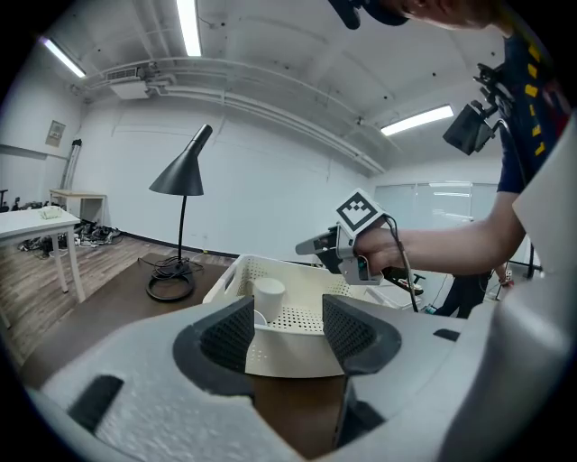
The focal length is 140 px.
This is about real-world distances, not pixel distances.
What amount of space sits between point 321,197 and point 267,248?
1.64 meters

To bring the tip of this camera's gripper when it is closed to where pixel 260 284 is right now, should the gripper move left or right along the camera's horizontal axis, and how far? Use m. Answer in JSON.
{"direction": "left", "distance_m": 0.076}

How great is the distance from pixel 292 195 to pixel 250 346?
2.75 m

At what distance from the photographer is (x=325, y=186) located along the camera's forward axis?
2.96 m

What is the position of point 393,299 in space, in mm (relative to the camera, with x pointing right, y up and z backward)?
(413, -270, -419)

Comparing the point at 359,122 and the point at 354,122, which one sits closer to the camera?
the point at 359,122

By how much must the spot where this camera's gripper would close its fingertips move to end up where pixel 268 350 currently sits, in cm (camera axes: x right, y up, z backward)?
(-3.5, -11.1, -3.9)

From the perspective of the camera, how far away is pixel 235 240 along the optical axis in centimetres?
252.5

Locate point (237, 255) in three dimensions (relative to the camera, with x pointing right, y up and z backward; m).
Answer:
(-0.991, -0.507, -2.569)

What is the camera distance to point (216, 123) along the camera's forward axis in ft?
6.68

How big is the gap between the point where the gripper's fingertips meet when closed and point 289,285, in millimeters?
304

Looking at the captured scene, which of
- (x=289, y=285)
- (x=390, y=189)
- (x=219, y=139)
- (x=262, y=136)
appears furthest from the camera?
(x=390, y=189)

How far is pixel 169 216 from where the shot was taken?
203.3cm

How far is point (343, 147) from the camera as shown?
2.46 metres

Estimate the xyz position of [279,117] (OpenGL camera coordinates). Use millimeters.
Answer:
(-136, 1948, -1958)

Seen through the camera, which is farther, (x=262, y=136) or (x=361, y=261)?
(x=262, y=136)

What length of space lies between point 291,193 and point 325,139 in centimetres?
128.8

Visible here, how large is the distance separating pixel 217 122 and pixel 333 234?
3.10 meters

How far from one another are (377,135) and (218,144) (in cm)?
356.0

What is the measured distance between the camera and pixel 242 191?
95.31 inches

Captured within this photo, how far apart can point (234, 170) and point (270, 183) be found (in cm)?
73.0

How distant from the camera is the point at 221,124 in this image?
2067 mm

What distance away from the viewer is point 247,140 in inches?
90.17

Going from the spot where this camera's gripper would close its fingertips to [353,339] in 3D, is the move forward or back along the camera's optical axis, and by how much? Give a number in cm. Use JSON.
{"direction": "back", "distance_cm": 4.6}

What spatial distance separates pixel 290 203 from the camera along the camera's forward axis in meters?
2.76

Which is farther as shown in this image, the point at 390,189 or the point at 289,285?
the point at 390,189

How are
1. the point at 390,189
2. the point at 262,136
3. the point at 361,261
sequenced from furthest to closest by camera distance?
1. the point at 390,189
2. the point at 262,136
3. the point at 361,261
